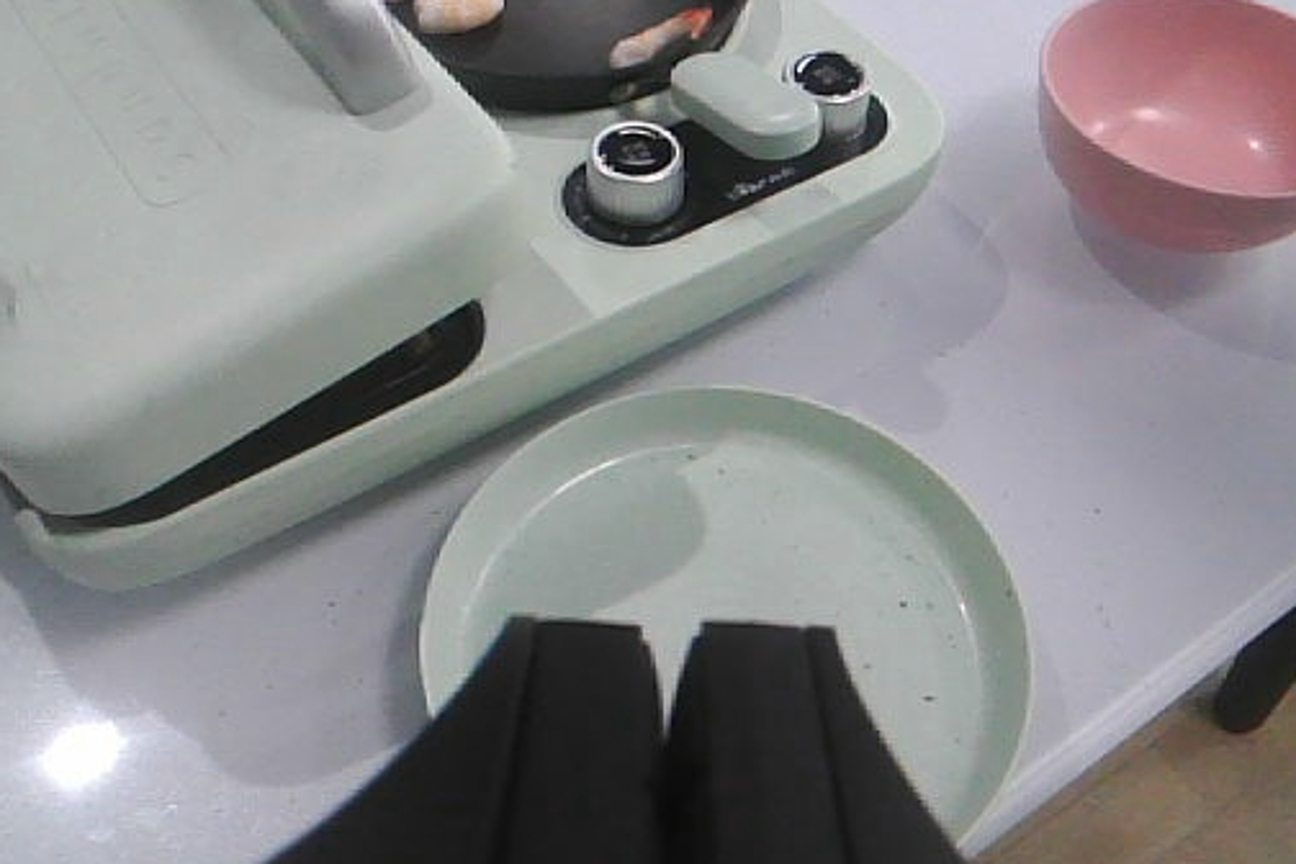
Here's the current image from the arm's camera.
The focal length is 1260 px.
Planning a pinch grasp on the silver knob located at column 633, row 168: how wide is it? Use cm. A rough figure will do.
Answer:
My estimate is 3 cm.
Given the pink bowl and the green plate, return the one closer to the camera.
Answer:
Should be the green plate.
